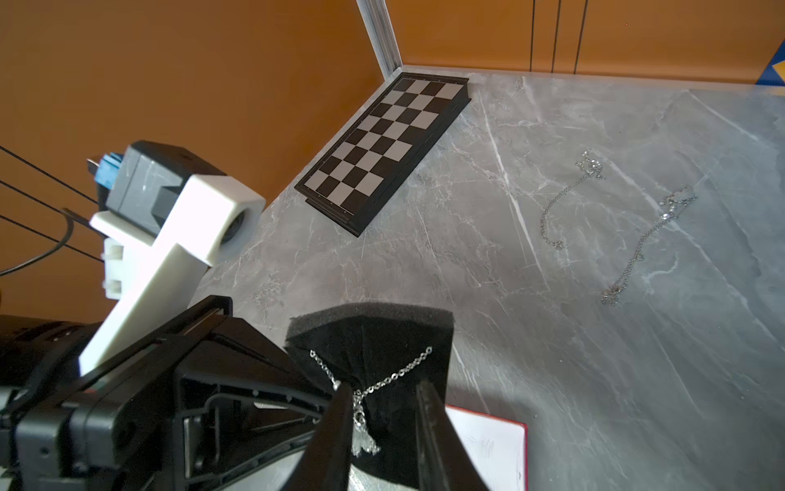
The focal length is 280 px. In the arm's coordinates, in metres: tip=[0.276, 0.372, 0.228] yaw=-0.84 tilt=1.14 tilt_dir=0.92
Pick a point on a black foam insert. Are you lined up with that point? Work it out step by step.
Black foam insert: pixel (382, 335)
Where the gripper would land if lowered vertically: (411, 408)
Error right in the image ~ -0.006 m
Error up in the image ~ 0.024 m
Image right, in the arm's axes = (cos(yaw), sin(yaw)) = (cos(-0.84), sin(-0.84)) = (0.667, -0.745)
Image up, in the arm's axes = (-sin(yaw), cos(yaw)) = (0.745, 0.667)
Move = error right * image right + error up * image up = -0.006 * (0.667, -0.745) + 0.024 * (0.745, 0.667) = (0.014, 0.020) m
Target = tip + move = (0.276, 0.372) + (0.014, 0.020) = (0.290, 0.392) m
Length of the move = sqrt(0.014**2 + 0.020**2) = 0.024 m
Lined up (within 0.02 m)? 0.024 >= 0.02, so no
